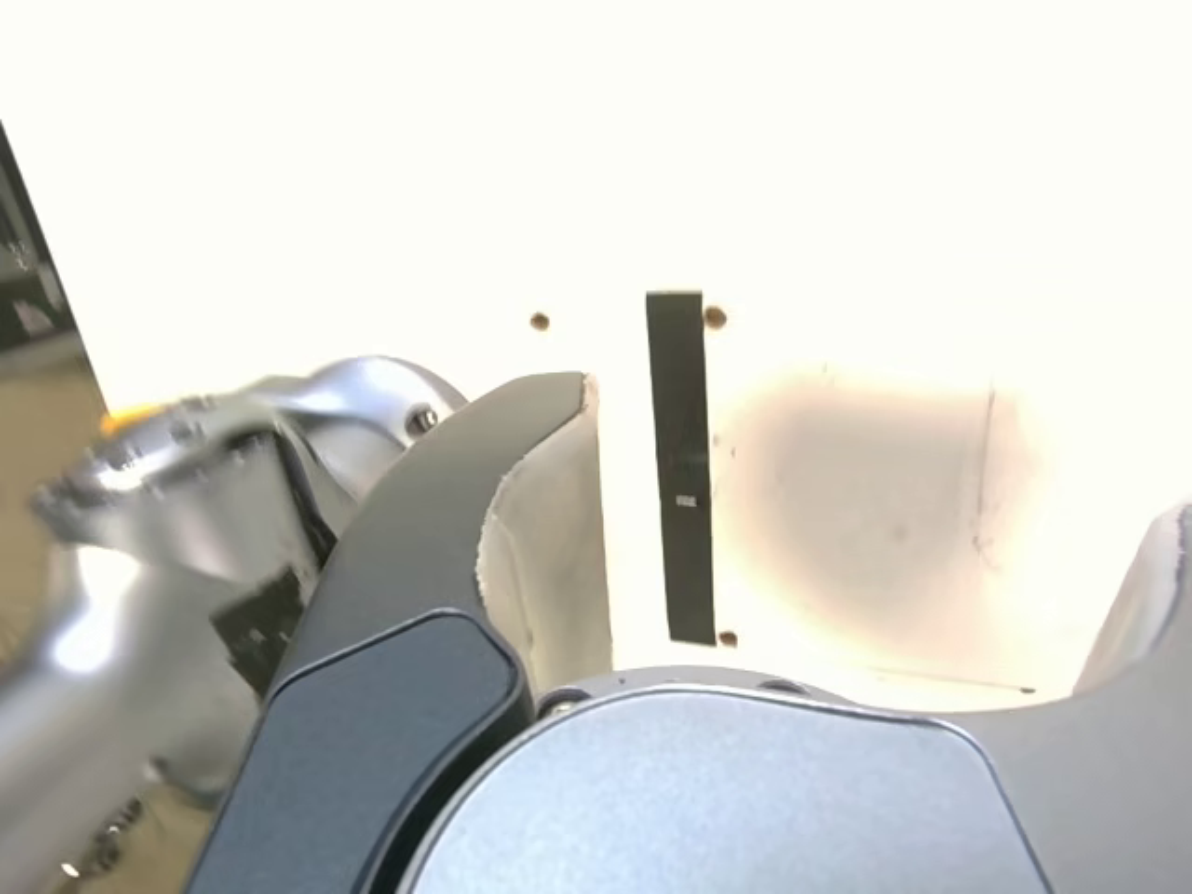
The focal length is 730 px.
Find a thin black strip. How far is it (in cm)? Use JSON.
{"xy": [680, 466], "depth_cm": 27.7}
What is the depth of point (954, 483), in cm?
24.8
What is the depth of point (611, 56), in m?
0.227
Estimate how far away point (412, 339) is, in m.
0.291
